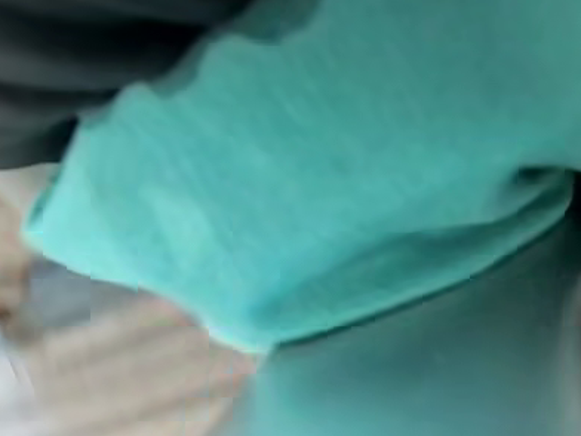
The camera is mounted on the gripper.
Range to the teal cloth at (371, 132)?
Answer: 6.7 cm
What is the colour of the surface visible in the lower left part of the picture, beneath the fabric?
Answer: The surface in the lower left is beige.
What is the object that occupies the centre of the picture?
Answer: A piece of teal cloth
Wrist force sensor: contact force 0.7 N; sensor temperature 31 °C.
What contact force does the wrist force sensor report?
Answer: 0.7 N
Give the depth of the spot at (377, 34) relative to the camera.
Answer: 6.3 cm
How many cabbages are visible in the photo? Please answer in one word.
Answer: Zero
How far would I have to move to get from the teal cloth at (371, 132) to the spot at (571, 119) in a straight line?
Answer: 3.2 cm
